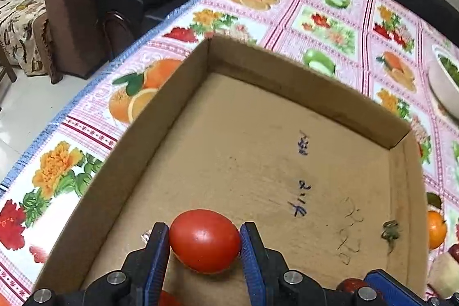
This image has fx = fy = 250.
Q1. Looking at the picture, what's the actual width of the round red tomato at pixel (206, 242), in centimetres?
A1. 3.4 cm

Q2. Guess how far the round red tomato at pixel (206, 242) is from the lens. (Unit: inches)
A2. 4.3 in

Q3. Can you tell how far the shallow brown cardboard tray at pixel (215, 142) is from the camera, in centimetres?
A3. 18.0 cm

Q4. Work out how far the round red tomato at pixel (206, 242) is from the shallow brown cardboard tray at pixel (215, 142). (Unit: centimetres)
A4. 8.7 cm

